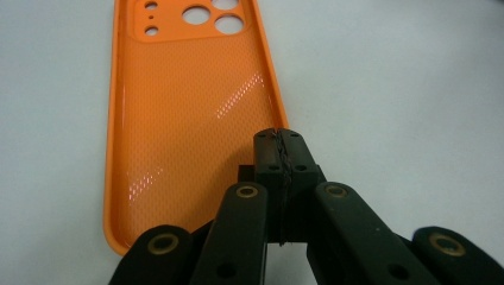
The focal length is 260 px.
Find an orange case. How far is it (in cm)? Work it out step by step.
Pixel: (195, 93)
Opposite edges: (108, 127), (287, 127)
Apparent size = 287 - 108 = 179 px
True size ~ 7.9 cm
Depth = focal length * true size / apparent size = 260 * 7.9 / 179 = 11.5 cm
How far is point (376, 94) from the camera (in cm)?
13.3
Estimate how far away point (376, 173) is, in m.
0.11
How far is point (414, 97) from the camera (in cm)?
13.3
